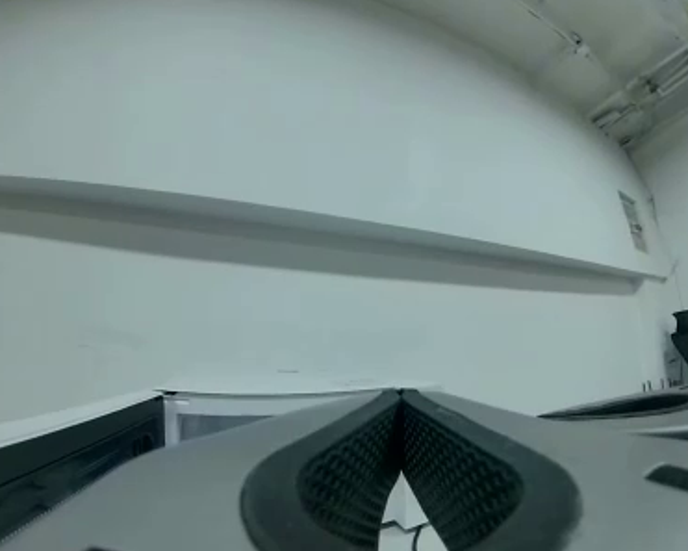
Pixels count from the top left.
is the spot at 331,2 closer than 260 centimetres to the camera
Yes
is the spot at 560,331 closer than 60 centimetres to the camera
No
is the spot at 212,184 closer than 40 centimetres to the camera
No
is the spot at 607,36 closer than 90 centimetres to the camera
No
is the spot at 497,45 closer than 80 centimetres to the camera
No
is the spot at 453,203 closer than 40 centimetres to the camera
No
